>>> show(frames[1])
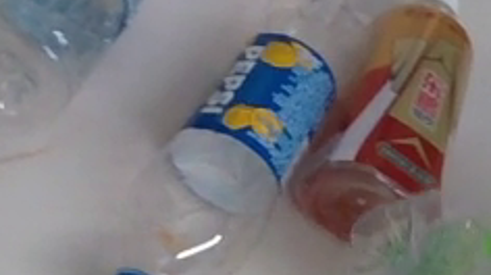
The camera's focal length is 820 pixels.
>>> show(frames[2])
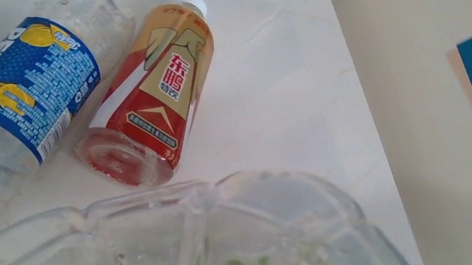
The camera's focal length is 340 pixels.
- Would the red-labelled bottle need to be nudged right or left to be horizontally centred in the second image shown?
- Right
